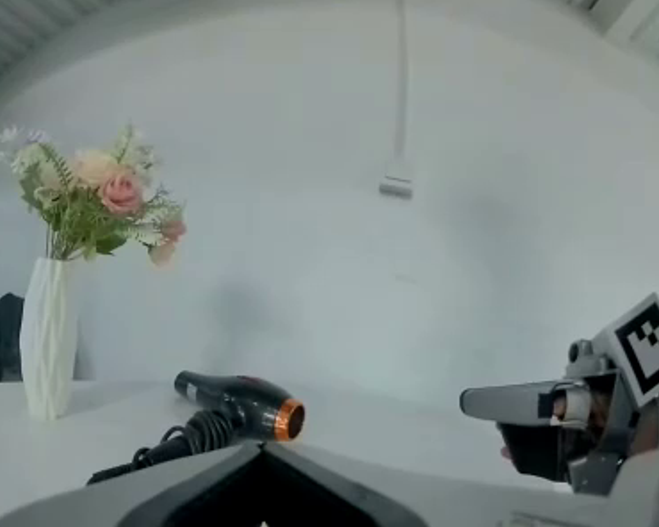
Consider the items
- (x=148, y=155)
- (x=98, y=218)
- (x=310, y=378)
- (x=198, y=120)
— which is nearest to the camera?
(x=98, y=218)

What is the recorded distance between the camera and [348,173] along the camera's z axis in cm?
78.2

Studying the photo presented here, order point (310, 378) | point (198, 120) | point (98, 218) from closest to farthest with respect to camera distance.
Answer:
point (98, 218) < point (310, 378) < point (198, 120)

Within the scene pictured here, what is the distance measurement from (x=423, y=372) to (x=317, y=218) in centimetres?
50.6

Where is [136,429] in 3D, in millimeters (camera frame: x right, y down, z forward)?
(-246, 217, 246)

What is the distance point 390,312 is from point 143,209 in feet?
2.075

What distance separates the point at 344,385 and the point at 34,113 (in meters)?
2.169

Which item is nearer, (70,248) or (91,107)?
(70,248)

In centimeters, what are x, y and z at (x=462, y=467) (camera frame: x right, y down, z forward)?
(25.6, 33.4, 38.9)

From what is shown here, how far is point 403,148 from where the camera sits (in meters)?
0.790

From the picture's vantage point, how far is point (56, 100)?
0.923 meters

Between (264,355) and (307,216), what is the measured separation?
411 mm

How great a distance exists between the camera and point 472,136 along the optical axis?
791mm

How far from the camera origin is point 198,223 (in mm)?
773

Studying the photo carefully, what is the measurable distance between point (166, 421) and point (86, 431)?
119 millimetres

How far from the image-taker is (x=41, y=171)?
0.173 meters

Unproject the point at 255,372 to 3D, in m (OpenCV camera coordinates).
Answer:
(-0.201, 0.311, 0.700)

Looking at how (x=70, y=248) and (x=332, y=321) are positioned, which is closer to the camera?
(x=70, y=248)

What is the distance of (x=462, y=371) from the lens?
696 mm

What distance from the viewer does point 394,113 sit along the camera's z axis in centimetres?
80.8

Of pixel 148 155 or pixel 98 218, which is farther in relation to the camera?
pixel 148 155

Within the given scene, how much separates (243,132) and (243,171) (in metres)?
0.142

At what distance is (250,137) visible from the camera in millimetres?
811
